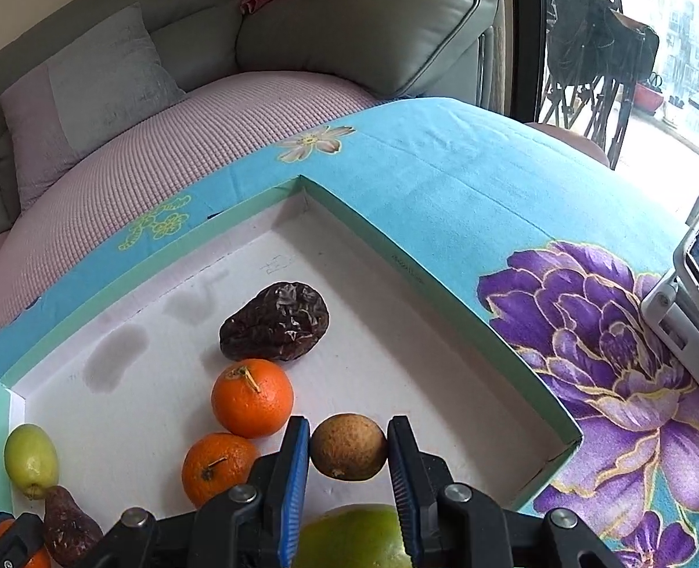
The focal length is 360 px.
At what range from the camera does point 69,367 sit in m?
0.20

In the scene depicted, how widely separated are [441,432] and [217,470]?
0.309ft

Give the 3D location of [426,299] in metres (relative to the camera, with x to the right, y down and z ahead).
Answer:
(0.038, 0.007, 0.173)

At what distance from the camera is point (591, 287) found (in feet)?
0.57

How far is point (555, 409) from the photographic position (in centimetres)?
11.4

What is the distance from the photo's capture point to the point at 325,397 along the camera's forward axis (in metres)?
0.16

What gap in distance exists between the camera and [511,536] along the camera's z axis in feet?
0.19

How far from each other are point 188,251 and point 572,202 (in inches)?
10.86

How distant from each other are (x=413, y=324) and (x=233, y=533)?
139mm

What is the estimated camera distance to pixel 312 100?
17.38 inches

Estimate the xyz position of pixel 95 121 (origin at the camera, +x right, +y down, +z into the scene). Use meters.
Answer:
(-0.478, -0.336, 0.504)

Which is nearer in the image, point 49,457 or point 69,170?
point 49,457

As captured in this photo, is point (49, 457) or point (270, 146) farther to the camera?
point (270, 146)

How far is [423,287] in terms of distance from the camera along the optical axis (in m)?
0.17

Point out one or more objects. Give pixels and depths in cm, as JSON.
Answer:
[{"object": "small round brown fruit", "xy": [349, 445], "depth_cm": 10.4}, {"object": "larger oval green fruit", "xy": [349, 553], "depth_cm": 8.6}]

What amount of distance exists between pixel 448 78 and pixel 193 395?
53.3 centimetres

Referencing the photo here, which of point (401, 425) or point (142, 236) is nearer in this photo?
point (401, 425)

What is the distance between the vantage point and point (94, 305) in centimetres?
20.1
